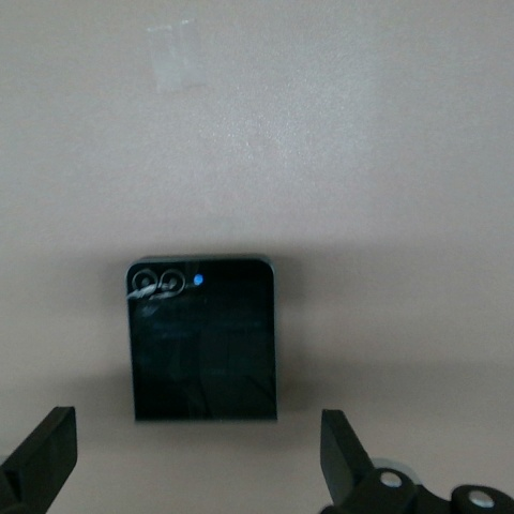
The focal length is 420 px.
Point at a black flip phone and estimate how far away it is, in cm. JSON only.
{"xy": [199, 311], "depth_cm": 19.0}
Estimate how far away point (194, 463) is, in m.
0.220
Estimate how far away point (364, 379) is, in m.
0.210
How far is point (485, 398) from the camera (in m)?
0.209
